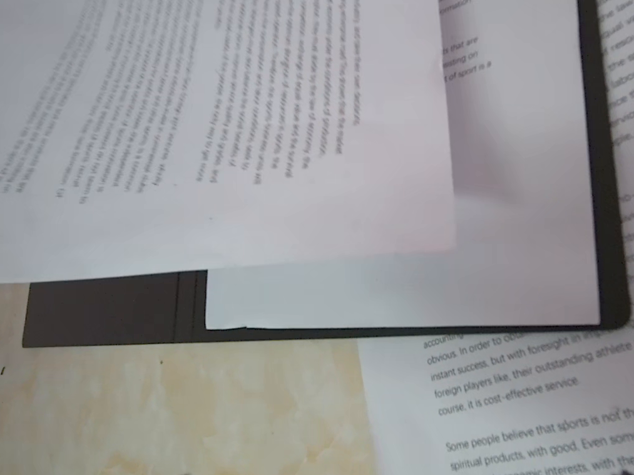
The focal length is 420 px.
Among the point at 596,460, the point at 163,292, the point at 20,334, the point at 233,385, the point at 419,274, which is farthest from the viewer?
the point at 20,334

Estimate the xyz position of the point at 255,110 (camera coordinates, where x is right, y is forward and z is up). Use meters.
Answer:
(-0.023, 0.187, 0.049)

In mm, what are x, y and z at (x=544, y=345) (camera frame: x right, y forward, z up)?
(82, 136, -36)

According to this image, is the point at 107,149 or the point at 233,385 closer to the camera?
the point at 107,149

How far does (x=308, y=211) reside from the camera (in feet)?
0.508

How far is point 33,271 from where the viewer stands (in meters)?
0.180

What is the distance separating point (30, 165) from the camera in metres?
0.215

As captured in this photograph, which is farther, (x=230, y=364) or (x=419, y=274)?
(x=230, y=364)

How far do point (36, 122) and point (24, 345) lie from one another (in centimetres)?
27.8

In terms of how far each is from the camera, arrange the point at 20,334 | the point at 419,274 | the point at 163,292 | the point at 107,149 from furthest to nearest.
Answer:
1. the point at 20,334
2. the point at 163,292
3. the point at 107,149
4. the point at 419,274

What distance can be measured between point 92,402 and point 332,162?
0.280 metres

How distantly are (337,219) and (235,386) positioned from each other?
0.134 metres

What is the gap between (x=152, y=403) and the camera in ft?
0.951

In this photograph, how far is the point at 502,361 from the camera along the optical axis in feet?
0.477

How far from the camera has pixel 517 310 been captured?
144 millimetres

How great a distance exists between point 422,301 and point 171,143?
0.122 metres

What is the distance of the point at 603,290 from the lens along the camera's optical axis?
0.411 ft

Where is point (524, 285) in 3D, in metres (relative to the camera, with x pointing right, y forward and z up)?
(0.077, 0.144, -0.017)

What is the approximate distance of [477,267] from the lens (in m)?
0.158

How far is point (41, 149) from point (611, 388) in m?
0.251

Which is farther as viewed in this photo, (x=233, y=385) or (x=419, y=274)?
(x=233, y=385)

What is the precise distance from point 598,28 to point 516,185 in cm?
6.2

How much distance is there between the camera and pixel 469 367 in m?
0.153
